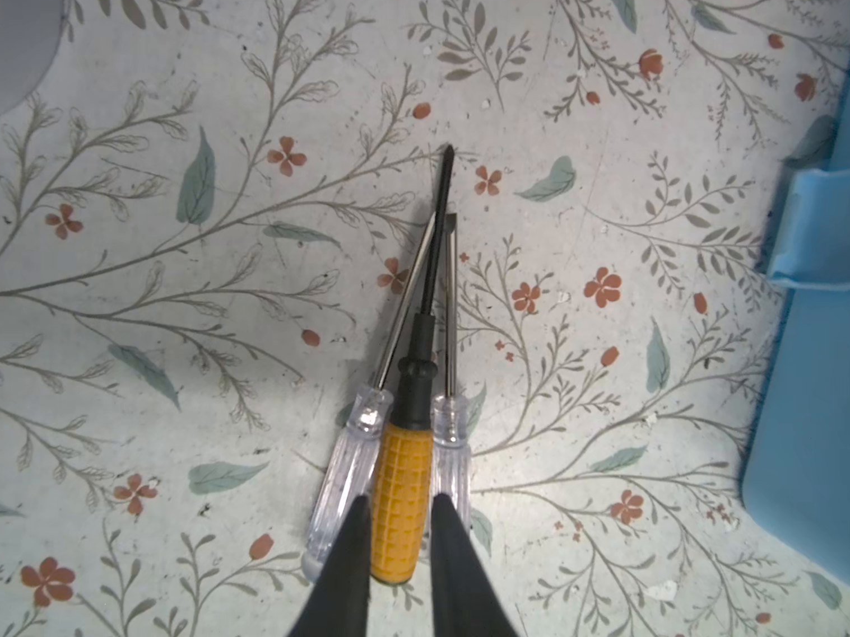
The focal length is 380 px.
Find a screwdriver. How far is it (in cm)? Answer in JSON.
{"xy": [348, 477], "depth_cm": 15.6}
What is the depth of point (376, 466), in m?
0.153
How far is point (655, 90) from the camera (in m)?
0.166
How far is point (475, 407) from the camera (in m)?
0.165
